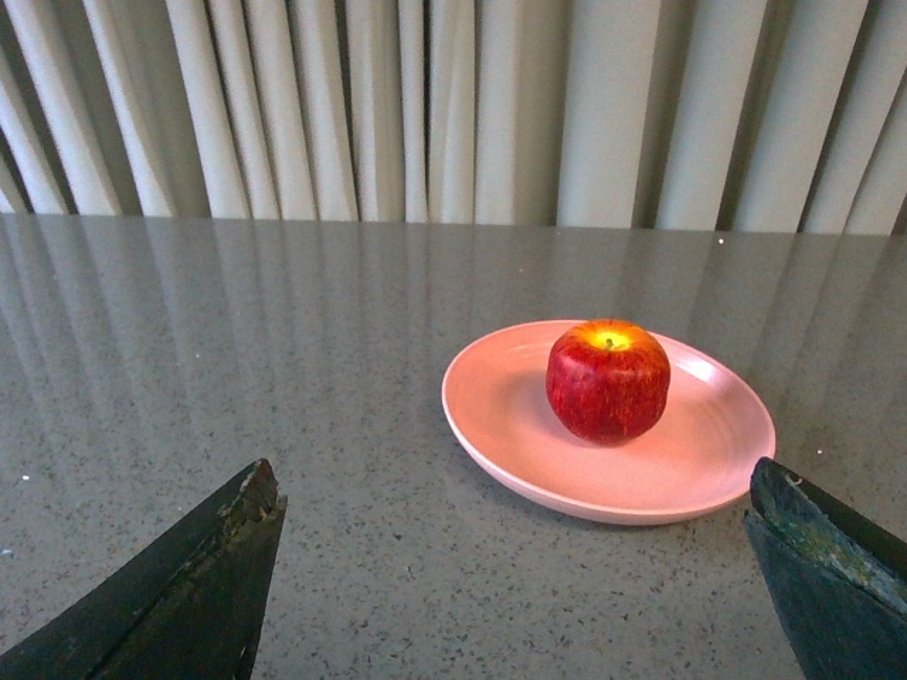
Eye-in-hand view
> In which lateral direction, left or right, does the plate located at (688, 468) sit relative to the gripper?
right
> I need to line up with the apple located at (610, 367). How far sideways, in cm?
7.5 cm to the right
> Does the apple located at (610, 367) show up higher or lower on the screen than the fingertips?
higher
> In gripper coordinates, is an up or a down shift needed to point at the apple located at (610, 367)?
down
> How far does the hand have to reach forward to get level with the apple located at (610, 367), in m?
~0.180 m
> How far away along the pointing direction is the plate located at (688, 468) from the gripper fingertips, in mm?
~165 mm
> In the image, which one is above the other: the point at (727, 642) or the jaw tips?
the jaw tips
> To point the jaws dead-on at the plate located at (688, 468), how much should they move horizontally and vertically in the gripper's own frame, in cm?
12.5 cm to the right, 15.0 cm down
